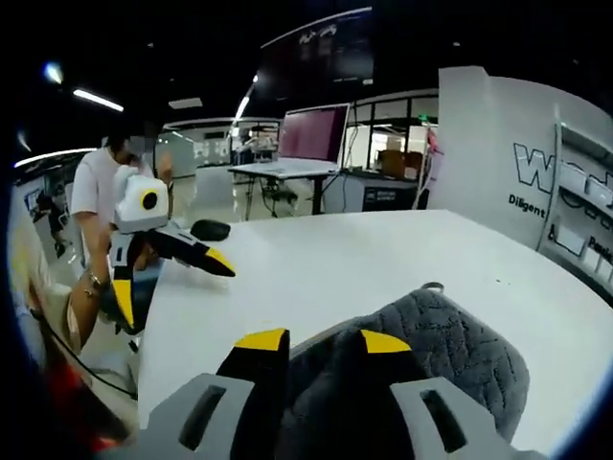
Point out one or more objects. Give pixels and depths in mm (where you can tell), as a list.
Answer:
- monitor (308, 134): 708 mm
- towel (449, 355)

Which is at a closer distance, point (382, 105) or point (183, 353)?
point (183, 353)

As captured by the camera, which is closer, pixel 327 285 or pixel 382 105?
pixel 327 285

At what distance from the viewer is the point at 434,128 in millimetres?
2034

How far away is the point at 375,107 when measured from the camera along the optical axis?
11.593 ft

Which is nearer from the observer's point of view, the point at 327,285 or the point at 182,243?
the point at 182,243

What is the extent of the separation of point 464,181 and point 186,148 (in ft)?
21.301

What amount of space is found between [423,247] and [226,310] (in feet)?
1.413

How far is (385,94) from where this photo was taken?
310.6cm

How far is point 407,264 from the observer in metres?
0.358

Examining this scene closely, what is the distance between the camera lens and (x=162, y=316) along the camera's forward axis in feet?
0.605

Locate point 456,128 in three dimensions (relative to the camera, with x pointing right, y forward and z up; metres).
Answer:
(1.724, 1.803, 1.365)

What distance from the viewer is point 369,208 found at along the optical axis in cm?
217.9

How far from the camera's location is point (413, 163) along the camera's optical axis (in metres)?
2.564

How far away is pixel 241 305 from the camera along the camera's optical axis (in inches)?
9.17

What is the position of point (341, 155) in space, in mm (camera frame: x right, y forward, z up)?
(80, 636, 278)

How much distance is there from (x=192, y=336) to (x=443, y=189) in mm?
2733

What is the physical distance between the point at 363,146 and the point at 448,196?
259.3 centimetres
